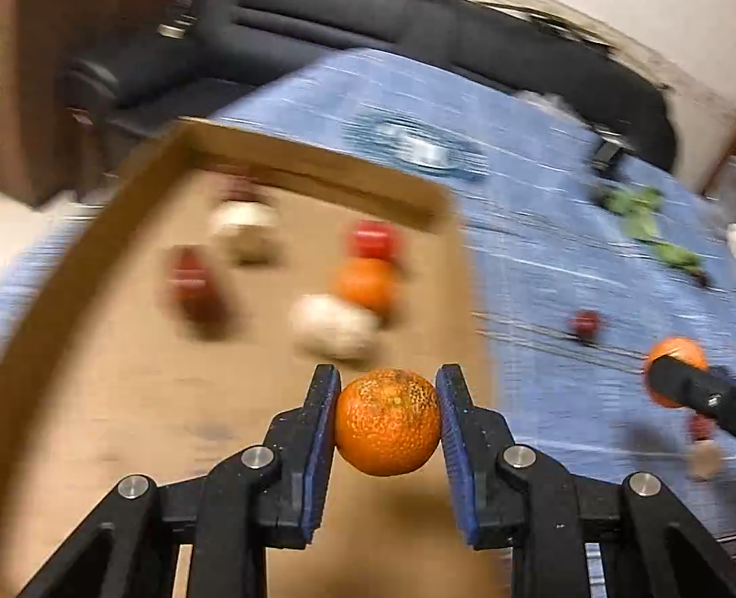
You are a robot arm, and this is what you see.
Q1. Depth reading at the cardboard tray @ (71, 368)?
A1. roughly 16.1 centimeters

Q2. What's the distance from my viewpoint to the point at (284, 220)?
A2. roughly 27.1 centimeters

Q3. Looking at this photo, what's the depth of the point at (574, 92)?
A3. roughly 113.0 centimeters

Q4. camera distance: the point at (196, 18) less than the point at (326, 197)?
A4. no

Q5. Please determine how far apart the cardboard tray @ (71, 368) and the point at (196, 18) are.
A5. roughly 158.6 centimeters

Q6. Tell me the distance from the camera to the point at (299, 165).
A6. roughly 28.0 centimeters

